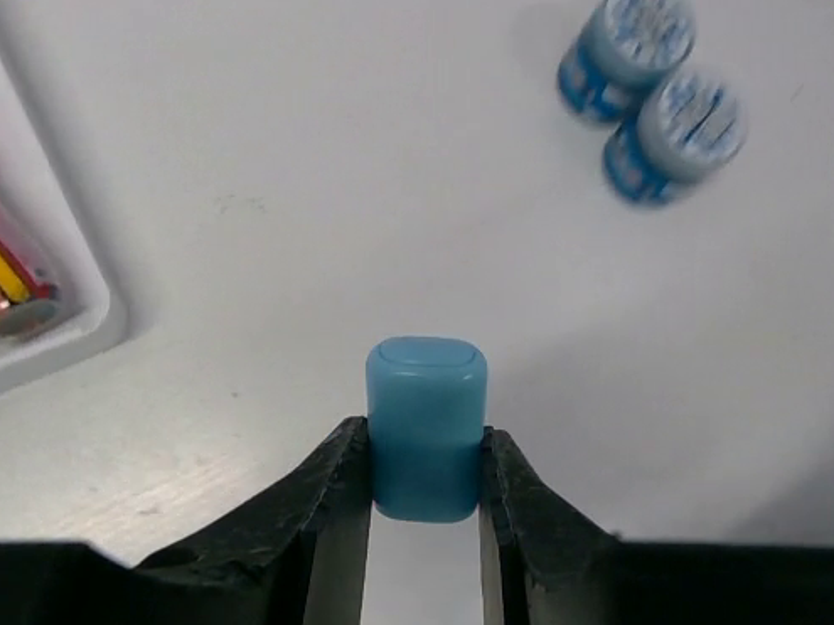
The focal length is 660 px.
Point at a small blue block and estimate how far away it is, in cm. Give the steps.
Position in the image: (425, 427)
Opposite edges: (427, 337), (427, 523)
Size in the image = 523 - 337 = 186 px
Physical size ≈ 4.0 cm
Depth = focal length · physical size / size in the image = 660 · 4.0 / 186 = 14.2 cm
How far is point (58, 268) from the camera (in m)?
0.356
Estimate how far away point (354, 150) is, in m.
0.413
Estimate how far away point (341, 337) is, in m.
0.393
